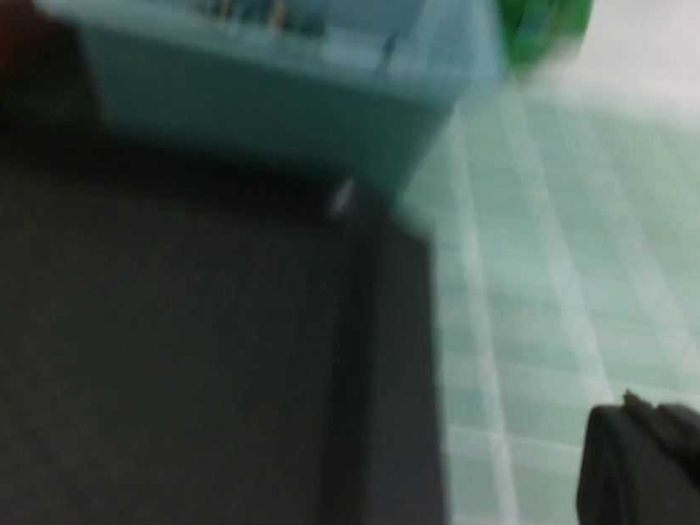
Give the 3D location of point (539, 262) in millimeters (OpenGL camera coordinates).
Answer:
(105, 0, -424)

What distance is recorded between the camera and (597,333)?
0.376 m

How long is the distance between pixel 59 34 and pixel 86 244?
220 mm

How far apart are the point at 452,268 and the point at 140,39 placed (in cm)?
19.7

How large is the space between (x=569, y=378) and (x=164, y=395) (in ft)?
0.586

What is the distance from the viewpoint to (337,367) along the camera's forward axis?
324 mm

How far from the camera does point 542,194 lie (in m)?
0.489

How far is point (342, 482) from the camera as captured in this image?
0.885 feet

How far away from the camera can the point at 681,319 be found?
39.9 centimetres

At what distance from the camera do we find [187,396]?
298 mm

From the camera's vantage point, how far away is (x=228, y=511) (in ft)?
0.850

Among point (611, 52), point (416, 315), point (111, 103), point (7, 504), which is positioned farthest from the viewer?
point (611, 52)

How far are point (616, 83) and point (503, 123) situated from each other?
17.0 centimetres

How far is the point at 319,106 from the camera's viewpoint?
0.396m

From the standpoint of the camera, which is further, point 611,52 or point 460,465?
point 611,52

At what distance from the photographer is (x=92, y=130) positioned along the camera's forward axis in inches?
16.55

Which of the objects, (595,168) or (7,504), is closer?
(7,504)

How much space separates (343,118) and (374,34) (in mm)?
282

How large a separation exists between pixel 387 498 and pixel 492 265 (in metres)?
0.194

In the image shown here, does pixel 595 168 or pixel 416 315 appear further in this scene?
pixel 595 168

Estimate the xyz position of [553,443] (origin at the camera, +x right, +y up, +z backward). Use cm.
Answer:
(8.3, -7.4, -31.1)

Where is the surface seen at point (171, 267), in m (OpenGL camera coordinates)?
(-0.084, -0.002, -0.363)

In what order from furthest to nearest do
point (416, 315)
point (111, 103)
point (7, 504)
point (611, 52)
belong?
point (611, 52), point (111, 103), point (416, 315), point (7, 504)
